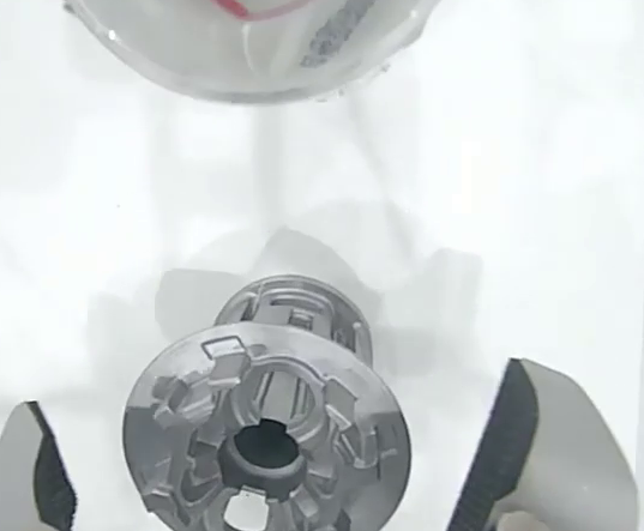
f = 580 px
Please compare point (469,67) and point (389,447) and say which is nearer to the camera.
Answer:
Point (389,447) is closer.
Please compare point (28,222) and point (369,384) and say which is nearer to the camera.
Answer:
Point (369,384) is closer.
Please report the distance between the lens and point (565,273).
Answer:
I'd estimate 6.1 inches.
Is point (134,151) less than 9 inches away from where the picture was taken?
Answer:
yep
